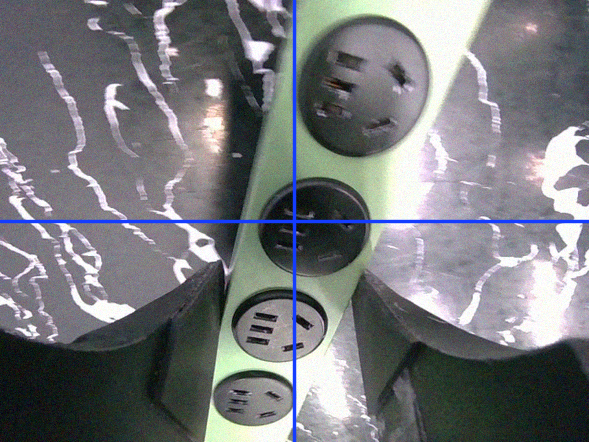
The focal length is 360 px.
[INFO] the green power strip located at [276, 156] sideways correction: left 0.4 centimetres
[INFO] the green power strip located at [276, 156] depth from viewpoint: 10.6 centimetres
